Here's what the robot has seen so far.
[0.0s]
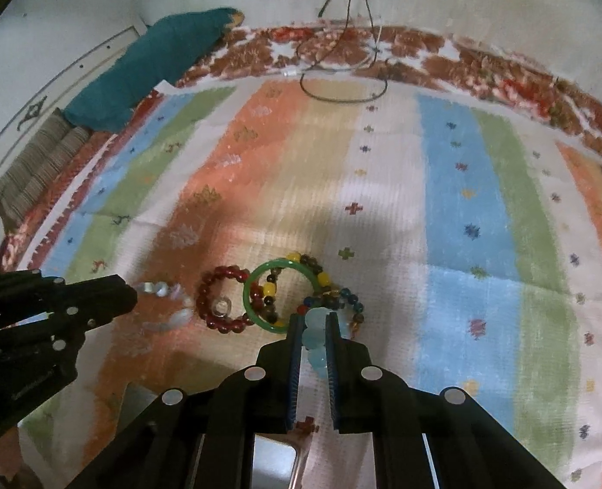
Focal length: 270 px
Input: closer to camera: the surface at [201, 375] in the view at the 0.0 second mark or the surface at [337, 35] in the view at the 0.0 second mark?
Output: the surface at [201, 375] in the view at the 0.0 second mark
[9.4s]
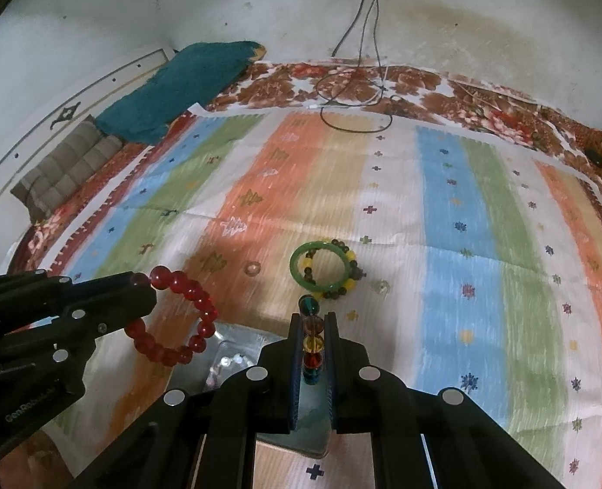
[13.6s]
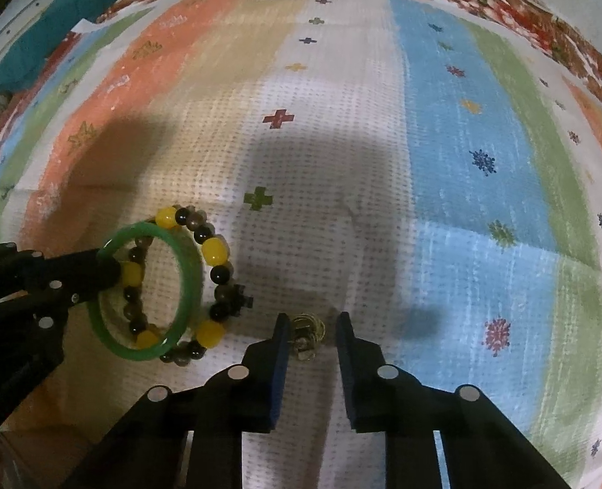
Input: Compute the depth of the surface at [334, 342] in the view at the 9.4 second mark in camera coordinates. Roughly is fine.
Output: 95 millimetres
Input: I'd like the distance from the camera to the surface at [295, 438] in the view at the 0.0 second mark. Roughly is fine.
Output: 181 millimetres
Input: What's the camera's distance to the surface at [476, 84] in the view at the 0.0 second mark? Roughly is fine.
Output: 461 millimetres
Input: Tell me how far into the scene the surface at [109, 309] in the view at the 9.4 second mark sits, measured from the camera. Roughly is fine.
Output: 98 millimetres
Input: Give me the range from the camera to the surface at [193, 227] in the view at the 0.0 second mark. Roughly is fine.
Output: 310 millimetres
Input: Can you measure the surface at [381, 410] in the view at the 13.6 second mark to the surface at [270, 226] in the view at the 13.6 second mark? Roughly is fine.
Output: 100 millimetres
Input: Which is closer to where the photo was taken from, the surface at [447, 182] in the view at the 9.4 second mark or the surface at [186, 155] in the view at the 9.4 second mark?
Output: the surface at [447, 182] in the view at the 9.4 second mark
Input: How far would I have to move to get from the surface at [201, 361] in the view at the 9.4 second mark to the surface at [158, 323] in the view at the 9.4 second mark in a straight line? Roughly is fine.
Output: 97 millimetres
